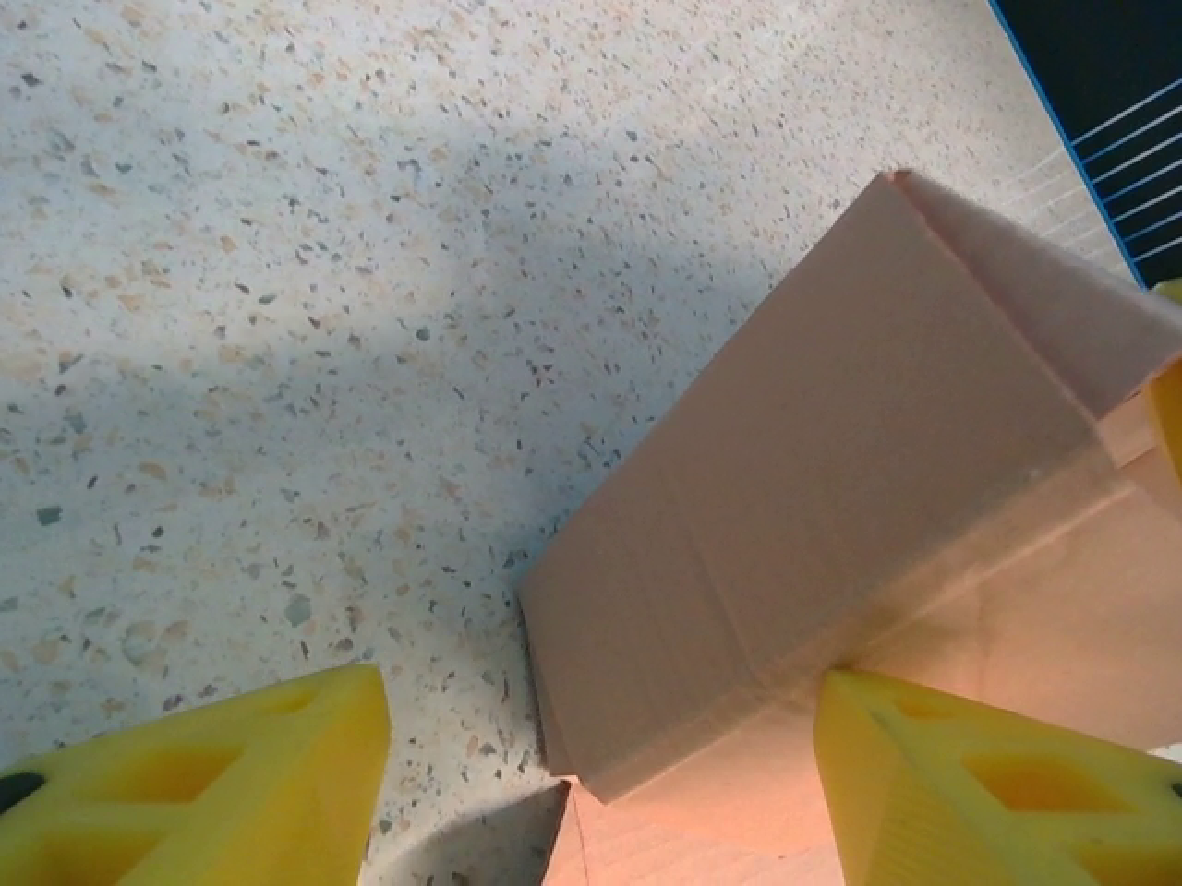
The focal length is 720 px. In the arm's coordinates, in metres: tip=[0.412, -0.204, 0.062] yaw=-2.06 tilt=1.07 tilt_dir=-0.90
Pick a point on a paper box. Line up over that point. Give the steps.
Paper box: at (896, 480)
Going straight down, the gripper lands at: (440, 729)
Gap right in the picture ≈ 0.012 m
Gap up in the picture ≈ 0.021 m
Picture right, in the arm's axes = (cos(yaw), sin(yaw)) = (cos(-2.06), sin(-2.06)) = (-0.470, -0.883)
Picture up, in the arm's axes = (-sin(yaw), cos(yaw)) = (0.883, -0.470)
Move = gap right × picture right + gap up × picture up = 0.012 × (-0.470, -0.883) + 0.021 × (0.883, -0.470) = (0.013, -0.020) m
Goal = tip + move = (0.412, -0.204) + (0.013, -0.020) = (0.425, -0.224) m
Length of the move = √(0.013² + (-0.020)²) = 0.024 m
Already lined up (within 0.02 m)? 0.024 ≥ 0.02, so no
